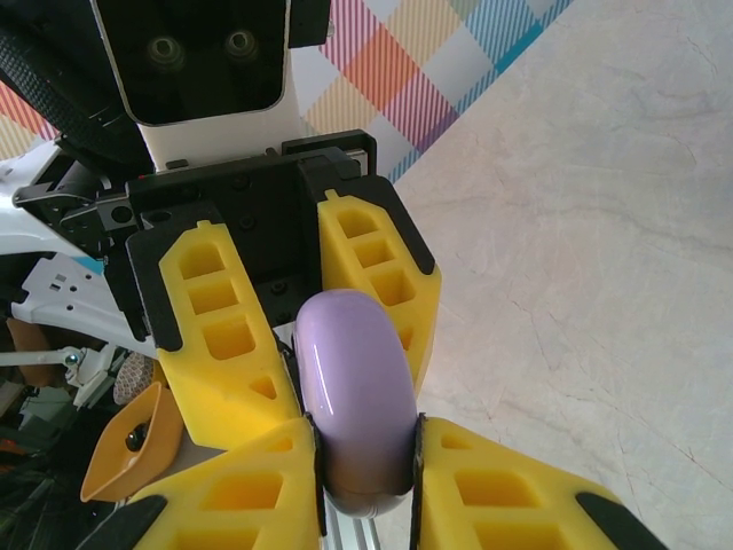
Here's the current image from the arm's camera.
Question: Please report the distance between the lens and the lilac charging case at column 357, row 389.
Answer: 81 mm

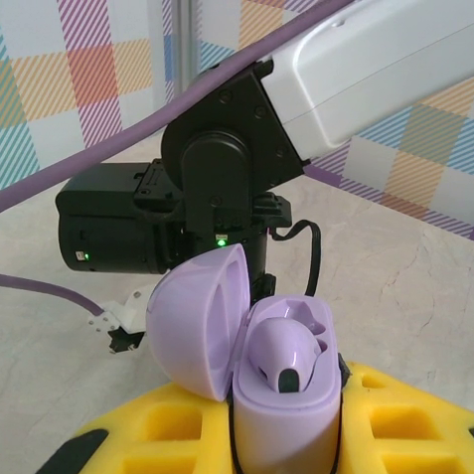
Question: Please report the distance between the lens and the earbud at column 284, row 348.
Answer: 69 mm

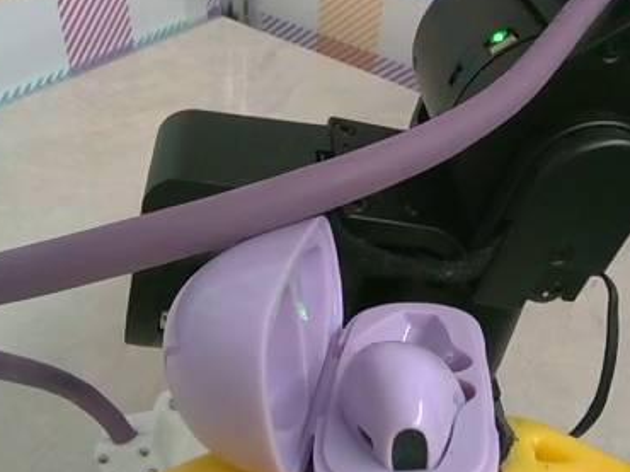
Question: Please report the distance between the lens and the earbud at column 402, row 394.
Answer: 70 mm

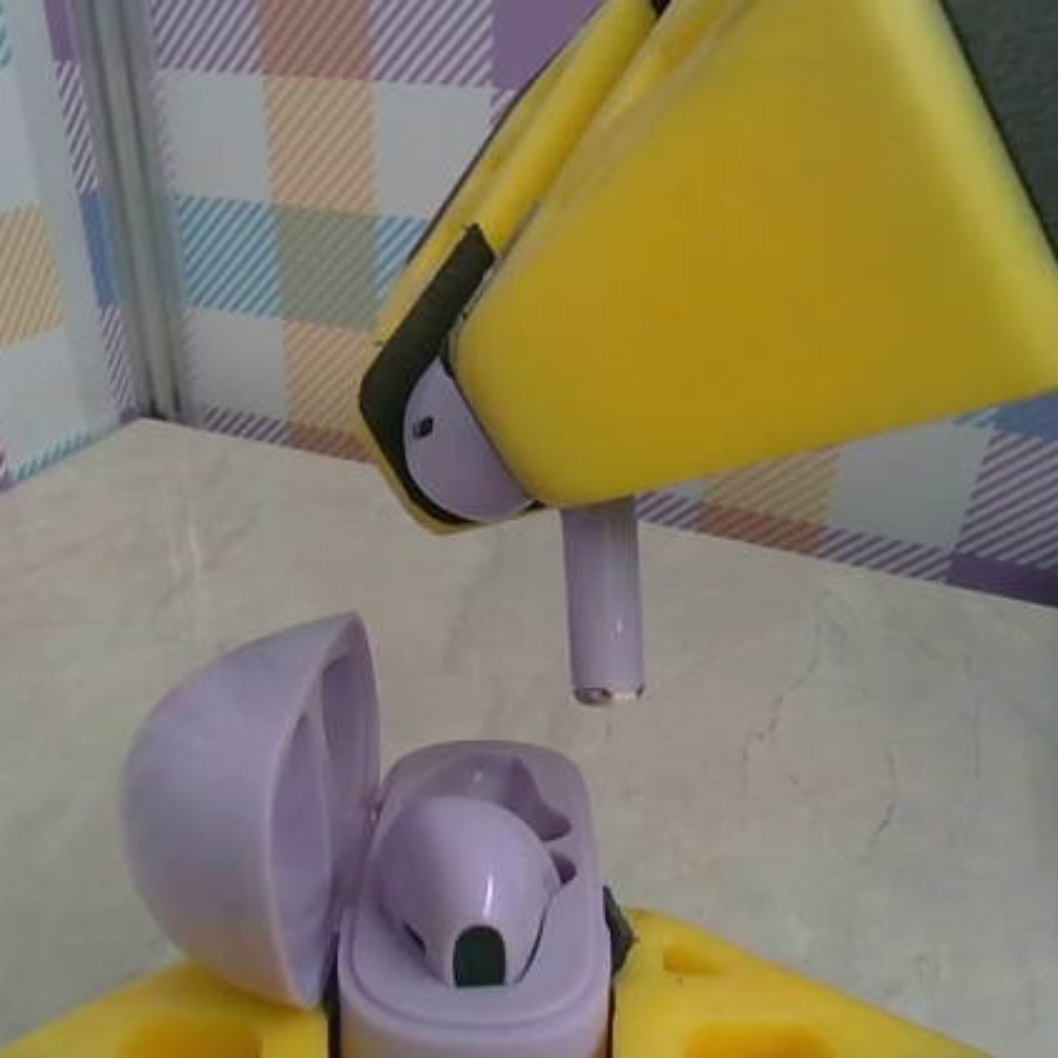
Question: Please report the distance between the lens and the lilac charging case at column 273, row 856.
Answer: 63 mm

